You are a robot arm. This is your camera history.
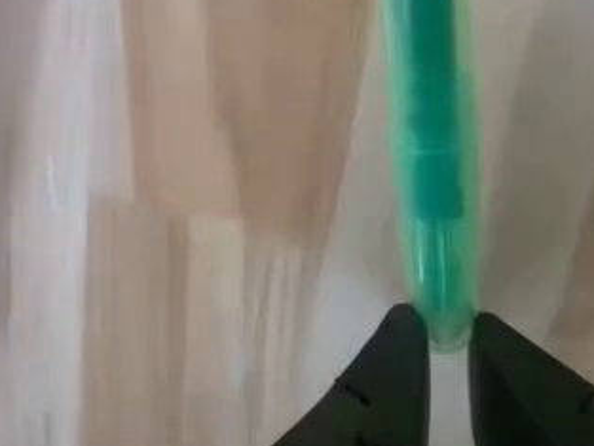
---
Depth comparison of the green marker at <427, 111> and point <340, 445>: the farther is the green marker at <427, 111>.
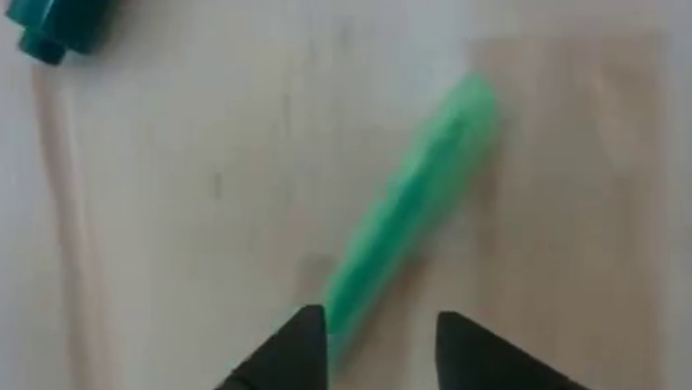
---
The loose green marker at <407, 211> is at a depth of 0.13 meters.
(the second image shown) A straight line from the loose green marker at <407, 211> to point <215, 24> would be 0.06 meters long.
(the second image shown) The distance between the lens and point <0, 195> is 0.13 meters.
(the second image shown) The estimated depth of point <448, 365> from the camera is 0.09 meters.
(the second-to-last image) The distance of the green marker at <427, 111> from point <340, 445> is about 0.06 meters.
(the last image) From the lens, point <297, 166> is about 0.13 meters away.
